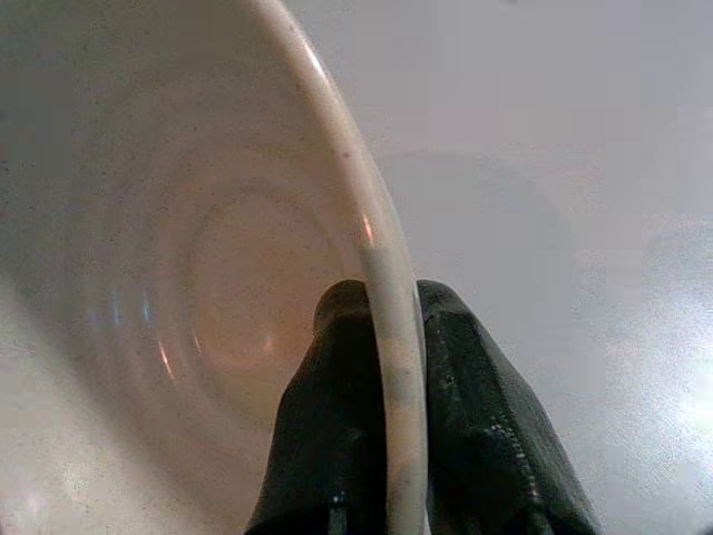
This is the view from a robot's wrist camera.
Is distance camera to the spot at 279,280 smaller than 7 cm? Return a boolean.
false
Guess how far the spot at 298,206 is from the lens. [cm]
11 cm
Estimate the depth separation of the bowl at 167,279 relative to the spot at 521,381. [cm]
7 cm
